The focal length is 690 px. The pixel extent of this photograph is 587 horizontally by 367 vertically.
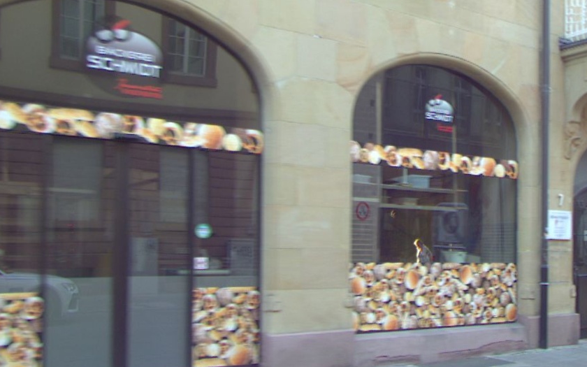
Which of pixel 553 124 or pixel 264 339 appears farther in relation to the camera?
pixel 553 124

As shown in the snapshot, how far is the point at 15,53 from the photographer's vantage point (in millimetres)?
9303

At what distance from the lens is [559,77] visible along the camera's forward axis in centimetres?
1000

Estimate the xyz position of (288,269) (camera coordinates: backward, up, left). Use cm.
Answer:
(-743, -90, 5)

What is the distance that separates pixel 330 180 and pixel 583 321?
5.62 metres

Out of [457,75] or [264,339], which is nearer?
[264,339]

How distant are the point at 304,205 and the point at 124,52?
238 centimetres

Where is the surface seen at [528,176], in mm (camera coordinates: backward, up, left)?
(-9527, 93, -3325)

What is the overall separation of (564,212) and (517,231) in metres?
0.93

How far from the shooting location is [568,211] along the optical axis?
34.3 feet

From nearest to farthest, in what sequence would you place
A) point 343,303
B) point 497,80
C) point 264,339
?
point 264,339 < point 343,303 < point 497,80

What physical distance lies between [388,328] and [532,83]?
4.05m

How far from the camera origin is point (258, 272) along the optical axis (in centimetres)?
743

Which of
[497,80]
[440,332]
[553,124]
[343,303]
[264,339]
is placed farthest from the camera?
[553,124]

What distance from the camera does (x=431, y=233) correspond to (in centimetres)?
1232

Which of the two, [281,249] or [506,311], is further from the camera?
[506,311]

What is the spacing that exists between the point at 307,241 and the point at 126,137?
2165 millimetres

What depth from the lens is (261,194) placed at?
7415 millimetres

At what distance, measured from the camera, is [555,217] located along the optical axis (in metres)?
9.77

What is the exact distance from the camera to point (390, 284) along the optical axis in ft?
27.6

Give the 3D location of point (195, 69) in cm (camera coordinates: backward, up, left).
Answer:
(-1005, 154, 138)

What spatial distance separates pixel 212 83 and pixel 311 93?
3446 millimetres

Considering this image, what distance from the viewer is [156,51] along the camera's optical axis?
694 centimetres
